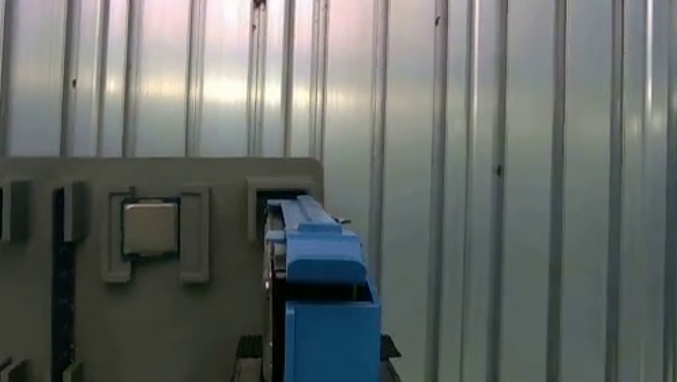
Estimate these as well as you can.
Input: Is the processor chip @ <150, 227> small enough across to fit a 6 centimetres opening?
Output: Yes
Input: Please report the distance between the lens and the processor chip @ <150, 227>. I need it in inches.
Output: 12.8 inches
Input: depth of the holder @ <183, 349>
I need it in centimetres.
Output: 33.3 centimetres
